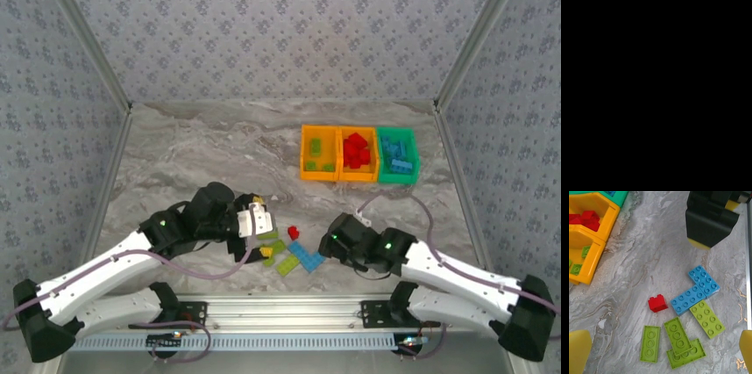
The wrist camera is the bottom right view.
The red brick at <658, 303> is approximately 3.3 centimeters in width.
Straight-line distance, the red brick at <658, 303> to the lime plates at <678, 335>: 7.0 centimeters.
